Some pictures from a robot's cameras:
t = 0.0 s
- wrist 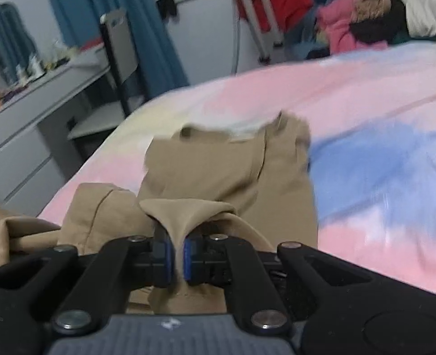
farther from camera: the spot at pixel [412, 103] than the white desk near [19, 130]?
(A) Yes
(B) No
(B)
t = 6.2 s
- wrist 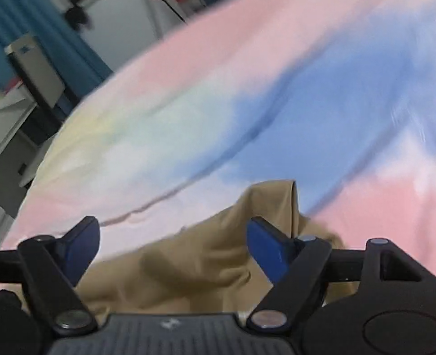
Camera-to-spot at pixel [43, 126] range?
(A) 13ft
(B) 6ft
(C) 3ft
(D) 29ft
(B)
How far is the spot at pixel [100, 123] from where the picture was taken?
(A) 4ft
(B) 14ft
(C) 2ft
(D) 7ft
(C)
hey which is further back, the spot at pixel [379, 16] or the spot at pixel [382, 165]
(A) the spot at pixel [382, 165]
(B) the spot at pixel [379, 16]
(B)
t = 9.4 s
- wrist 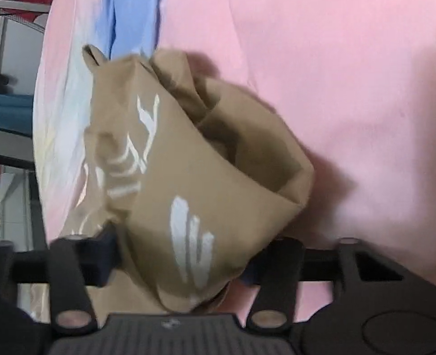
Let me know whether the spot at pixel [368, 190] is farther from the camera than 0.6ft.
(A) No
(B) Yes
(A)
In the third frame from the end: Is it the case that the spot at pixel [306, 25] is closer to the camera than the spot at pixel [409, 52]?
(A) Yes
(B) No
(B)
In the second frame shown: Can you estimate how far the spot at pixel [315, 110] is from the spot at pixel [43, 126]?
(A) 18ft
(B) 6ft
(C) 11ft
(B)
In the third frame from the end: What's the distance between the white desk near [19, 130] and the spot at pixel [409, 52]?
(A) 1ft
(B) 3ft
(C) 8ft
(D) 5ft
(D)
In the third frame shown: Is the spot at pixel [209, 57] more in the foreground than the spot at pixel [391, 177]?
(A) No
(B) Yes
(A)
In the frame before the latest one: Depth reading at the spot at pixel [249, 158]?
1ft
